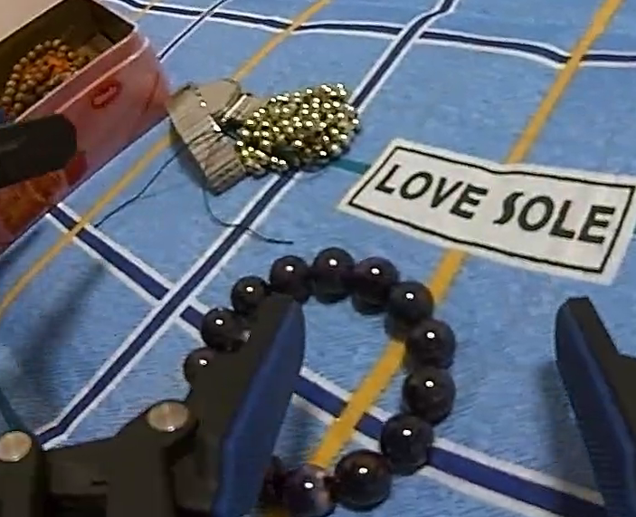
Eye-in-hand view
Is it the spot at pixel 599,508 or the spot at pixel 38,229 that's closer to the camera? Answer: spot at pixel 599,508
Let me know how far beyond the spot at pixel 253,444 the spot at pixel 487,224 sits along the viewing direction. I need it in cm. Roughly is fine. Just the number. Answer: 8
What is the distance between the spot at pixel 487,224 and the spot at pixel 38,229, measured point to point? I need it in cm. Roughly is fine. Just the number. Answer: 21
